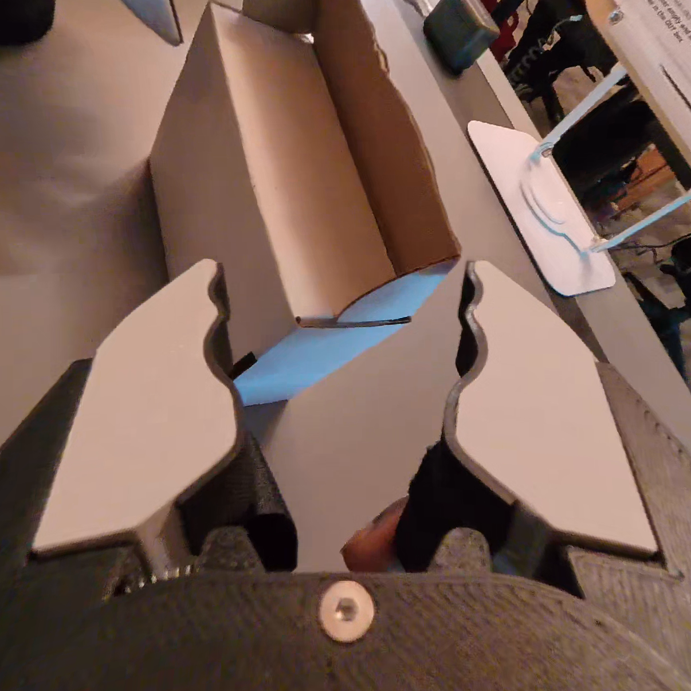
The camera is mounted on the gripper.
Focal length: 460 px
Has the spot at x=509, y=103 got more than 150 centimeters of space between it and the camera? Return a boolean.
False
